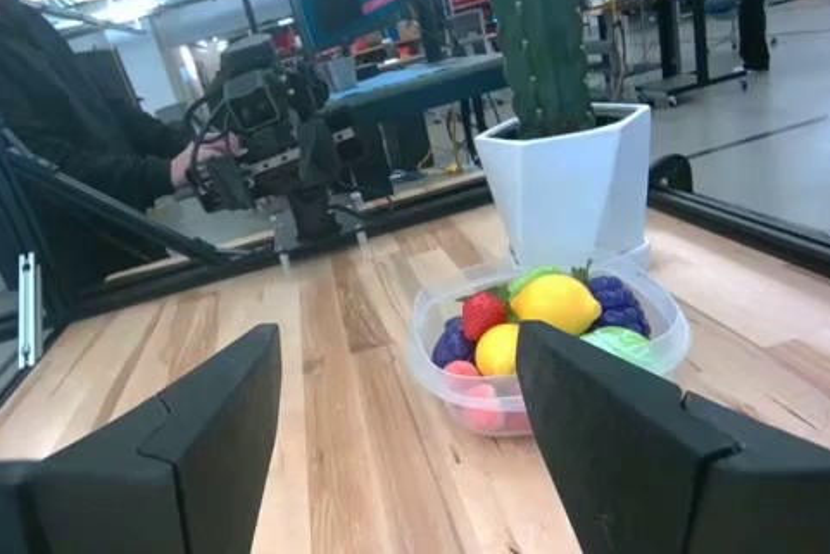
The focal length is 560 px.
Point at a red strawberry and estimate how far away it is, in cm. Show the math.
Position in the image: (485, 309)
Edges: (464, 325), (501, 300)
Apparent size = √((501 - 464)² + (325 - 300)²) = 45 px
Real size ≈ 3.1 cm
Depth = focal length · real size / apparent size = 560 · 3.1 / 45 = 38.6 cm
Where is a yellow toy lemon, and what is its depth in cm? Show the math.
Position in the image: (558, 302)
Edges: (522, 291), (600, 314)
Apparent size = √((600 - 522)² + (314 - 291)²) = 81 px
Real size ≈ 4.9 cm
Depth = focal length · real size / apparent size = 560 · 4.9 / 81 = 33.9 cm
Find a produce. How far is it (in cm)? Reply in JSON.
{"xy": [623, 337], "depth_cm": 33.4}
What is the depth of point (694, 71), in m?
4.53
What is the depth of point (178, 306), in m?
0.71
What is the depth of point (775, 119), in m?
3.44
